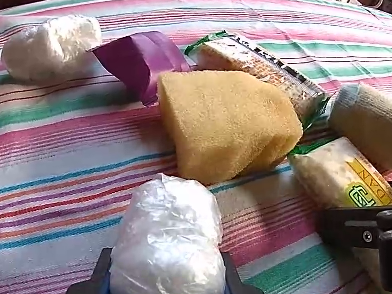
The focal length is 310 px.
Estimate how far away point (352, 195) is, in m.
0.134
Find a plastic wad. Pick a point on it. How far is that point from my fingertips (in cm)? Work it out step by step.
Where the fingertips would meet: pixel (163, 259), depth ~ 13.1 cm
Plastic wad: pixel (169, 275), depth ~ 8.7 cm
Ahead = object depth - fingertip depth = 8.7 - 13.1 = -4.4 cm
Right of the fingertips ~ 0.2 cm
Down from the fingertips ~ -0.7 cm
Straight-line distance = sqrt(ahead**2 + right**2 + down**2) = sqrt((-4.4)**2 + 0.2**2 + (-0.7)**2) = 4.5 cm
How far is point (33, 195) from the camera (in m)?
0.139
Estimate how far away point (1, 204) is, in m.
0.134
